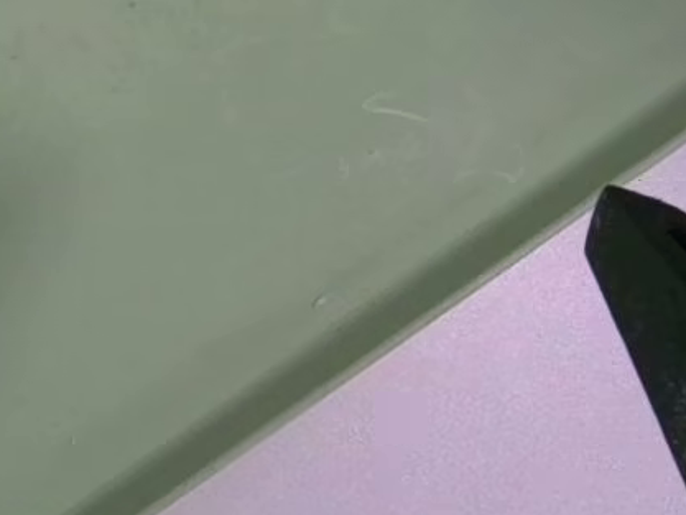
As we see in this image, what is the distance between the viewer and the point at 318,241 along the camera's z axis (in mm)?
254

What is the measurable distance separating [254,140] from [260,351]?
0.162ft

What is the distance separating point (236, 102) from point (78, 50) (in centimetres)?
3.8

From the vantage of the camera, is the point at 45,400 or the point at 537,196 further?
the point at 537,196

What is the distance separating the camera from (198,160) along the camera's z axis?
0.795ft

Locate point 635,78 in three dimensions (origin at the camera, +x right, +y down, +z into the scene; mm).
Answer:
(68, -43, 276)

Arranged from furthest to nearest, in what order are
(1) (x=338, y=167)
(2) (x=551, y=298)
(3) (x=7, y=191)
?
(2) (x=551, y=298), (1) (x=338, y=167), (3) (x=7, y=191)

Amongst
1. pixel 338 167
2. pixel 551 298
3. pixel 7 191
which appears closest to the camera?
pixel 7 191

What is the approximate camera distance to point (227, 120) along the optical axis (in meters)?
0.244

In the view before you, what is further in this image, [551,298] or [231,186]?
[551,298]

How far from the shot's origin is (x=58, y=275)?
0.234 metres

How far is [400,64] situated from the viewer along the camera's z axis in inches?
10.08

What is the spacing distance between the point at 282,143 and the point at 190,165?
0.022 meters

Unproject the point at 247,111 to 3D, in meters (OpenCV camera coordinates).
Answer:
(-0.023, -0.034, 0.245)

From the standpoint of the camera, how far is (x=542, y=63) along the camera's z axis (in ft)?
0.878

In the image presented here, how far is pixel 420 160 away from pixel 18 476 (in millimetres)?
120

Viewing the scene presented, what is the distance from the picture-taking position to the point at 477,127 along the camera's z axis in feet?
0.865

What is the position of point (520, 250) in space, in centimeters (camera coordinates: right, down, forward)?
(4.0, -0.2, 26.7)

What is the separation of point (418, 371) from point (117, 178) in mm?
87

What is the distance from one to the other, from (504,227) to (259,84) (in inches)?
2.72

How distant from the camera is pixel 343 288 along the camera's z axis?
257 millimetres

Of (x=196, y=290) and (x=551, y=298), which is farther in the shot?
(x=551, y=298)

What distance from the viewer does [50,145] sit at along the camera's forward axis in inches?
9.08
